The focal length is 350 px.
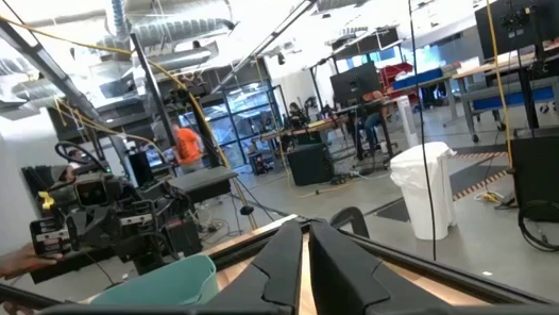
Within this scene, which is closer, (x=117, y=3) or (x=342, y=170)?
(x=117, y=3)

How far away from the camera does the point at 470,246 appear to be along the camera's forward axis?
2.13 meters

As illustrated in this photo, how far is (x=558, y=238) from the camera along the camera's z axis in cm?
189.7

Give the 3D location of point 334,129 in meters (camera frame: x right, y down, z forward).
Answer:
(0.811, -0.413, 5.148)

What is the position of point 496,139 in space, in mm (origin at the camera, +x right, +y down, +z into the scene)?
(2711, -216, 4307)

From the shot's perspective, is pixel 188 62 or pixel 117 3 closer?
pixel 117 3

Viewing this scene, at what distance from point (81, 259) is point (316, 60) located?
5.20 metres

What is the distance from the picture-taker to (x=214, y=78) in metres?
5.64

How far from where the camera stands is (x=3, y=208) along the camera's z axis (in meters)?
4.97

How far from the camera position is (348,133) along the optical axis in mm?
5239

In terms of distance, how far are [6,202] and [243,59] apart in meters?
4.16

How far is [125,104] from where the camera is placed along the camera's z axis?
5.42 meters

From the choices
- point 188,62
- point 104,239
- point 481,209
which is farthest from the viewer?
point 188,62

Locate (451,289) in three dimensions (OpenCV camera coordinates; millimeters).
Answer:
(227, 175, 447)

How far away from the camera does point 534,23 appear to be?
2415mm

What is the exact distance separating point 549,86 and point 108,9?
14.317 feet

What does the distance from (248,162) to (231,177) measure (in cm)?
463.2

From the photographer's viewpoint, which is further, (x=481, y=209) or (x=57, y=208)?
(x=481, y=209)

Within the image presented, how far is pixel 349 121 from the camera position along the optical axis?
4956mm

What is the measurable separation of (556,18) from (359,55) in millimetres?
3497

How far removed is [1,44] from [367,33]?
193.61 inches

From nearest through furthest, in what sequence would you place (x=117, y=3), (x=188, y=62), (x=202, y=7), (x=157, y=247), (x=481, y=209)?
(x=157, y=247) → (x=481, y=209) → (x=117, y=3) → (x=202, y=7) → (x=188, y=62)

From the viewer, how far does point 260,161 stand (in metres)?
5.80
